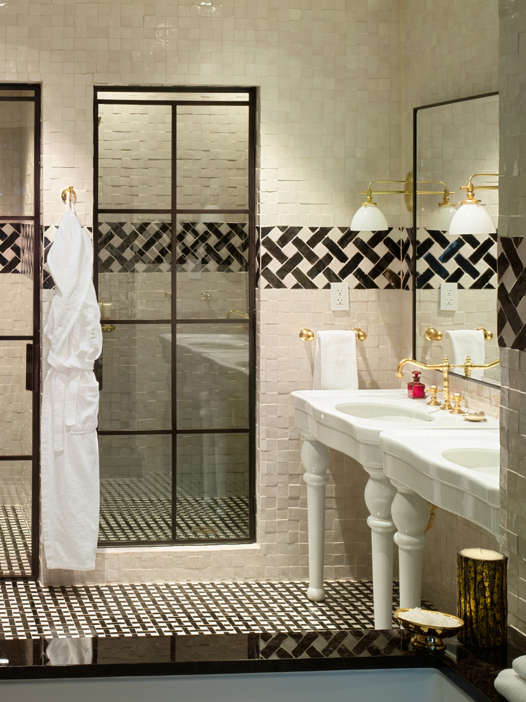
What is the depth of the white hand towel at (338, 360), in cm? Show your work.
Endpoints: (335, 329), (335, 390)
True size ≈ 27.6 cm
Size in pixels = 390 - 329 = 61 px
Focal length ≈ 840 px
Depth = focal length * true size / size in pixels = 840 * 27.6 / 61 = 380.1 cm
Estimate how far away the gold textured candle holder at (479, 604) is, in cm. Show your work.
Endpoints: (483, 548), (483, 648)
True size ≈ 18.5 cm
Size in pixels = 648 - 548 = 100 px
Depth = focal length * true size / size in pixels = 840 * 18.5 / 100 = 155.4 cm
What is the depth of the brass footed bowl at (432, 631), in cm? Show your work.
Endpoints: (394, 612), (463, 626)
True size ≈ 12.8 cm
Size in pixels = sqrt((463 - 394)^2 + (626 - 612)^2) = 70 px
Depth = focal length * true size / size in pixels = 840 * 12.8 / 70 = 153.6 cm
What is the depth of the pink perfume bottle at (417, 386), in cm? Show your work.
Endpoints: (415, 370), (416, 398)
True size ≈ 12.2 cm
Size in pixels = sqrt((416 - 415)^2 + (398 - 370)^2) = 28 px
Depth = focal length * true size / size in pixels = 840 * 12.2 / 28 = 366.0 cm
